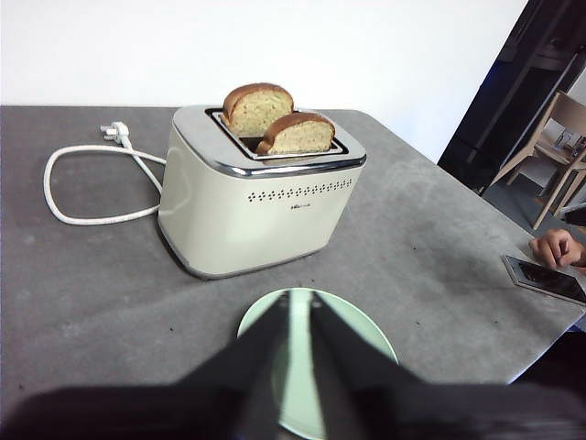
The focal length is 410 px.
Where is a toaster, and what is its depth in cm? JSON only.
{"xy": [256, 197], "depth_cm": 46.7}
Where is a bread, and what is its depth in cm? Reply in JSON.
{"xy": [297, 137], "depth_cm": 48.4}
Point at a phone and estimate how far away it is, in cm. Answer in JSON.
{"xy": [543, 280], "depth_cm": 80.8}
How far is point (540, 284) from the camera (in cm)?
79.2
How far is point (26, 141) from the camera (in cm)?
65.3
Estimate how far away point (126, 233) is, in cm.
56.9
